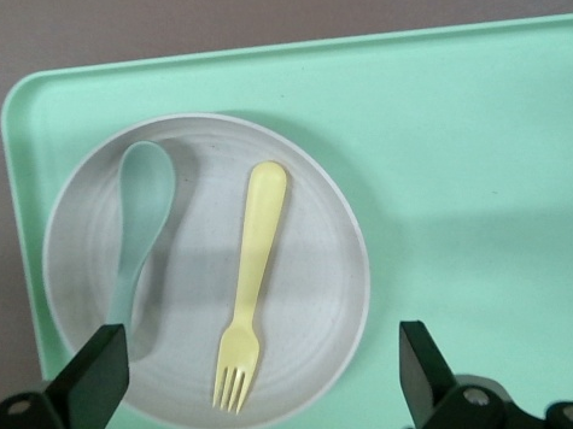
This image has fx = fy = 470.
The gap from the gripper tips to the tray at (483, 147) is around 0.176 metres.
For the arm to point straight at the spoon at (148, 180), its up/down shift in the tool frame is 0.034 metres up.
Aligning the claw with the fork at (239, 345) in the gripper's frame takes 0.023 metres left and 0.072 metres down.
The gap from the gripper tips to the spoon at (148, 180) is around 0.148 metres.
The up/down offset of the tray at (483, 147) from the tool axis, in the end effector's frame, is 0.055 metres up.
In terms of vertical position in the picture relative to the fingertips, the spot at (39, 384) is further down.
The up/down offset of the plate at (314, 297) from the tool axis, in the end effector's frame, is 0.041 metres down.
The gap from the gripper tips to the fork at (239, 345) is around 0.146 metres.
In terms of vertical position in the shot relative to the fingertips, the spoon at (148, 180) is further up.
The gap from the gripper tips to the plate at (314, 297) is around 0.134 metres.
